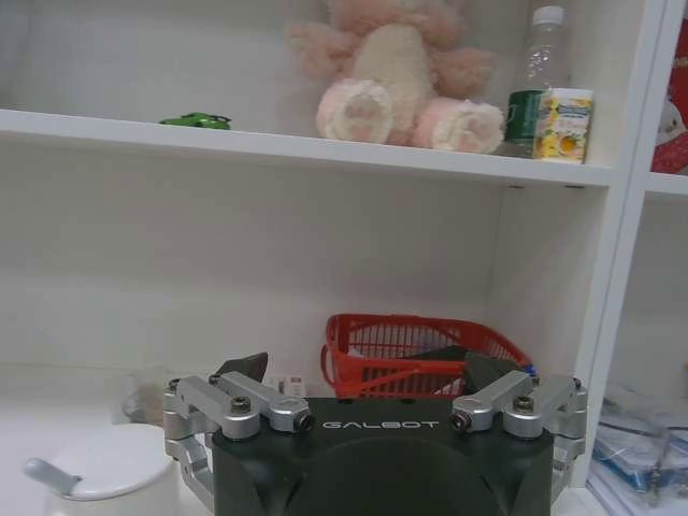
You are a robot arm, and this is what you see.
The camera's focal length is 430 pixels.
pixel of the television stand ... television stand not visible
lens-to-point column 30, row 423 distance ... 19.8 inches
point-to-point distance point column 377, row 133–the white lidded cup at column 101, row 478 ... 14.4 inches
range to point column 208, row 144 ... 14.9 inches
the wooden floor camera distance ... can't see any wooden floor
